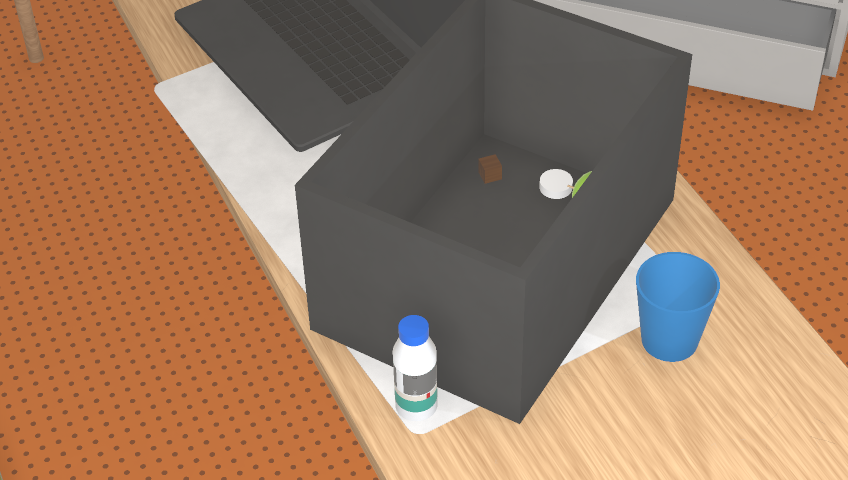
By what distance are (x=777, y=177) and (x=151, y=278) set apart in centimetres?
109.1

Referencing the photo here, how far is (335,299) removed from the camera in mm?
1680

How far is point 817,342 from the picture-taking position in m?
1.72

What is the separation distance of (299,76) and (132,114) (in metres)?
0.98

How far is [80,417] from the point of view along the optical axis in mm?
2445

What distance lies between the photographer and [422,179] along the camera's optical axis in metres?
1.84

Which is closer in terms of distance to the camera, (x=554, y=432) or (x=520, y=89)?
(x=554, y=432)

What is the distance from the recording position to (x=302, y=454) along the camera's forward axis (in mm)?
2388

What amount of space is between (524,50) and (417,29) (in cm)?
26.2

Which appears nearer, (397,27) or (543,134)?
(543,134)

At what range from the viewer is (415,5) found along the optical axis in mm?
2056

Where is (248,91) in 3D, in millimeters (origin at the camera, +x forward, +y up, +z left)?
(2006, 187, 221)

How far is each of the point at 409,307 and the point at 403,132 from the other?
8.80 inches

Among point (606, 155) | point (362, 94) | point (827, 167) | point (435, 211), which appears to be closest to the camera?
point (606, 155)

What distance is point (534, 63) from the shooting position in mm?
1832

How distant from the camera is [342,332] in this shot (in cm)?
171.4

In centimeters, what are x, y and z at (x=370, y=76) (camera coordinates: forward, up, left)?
(202.0, 20.7, 6.8)
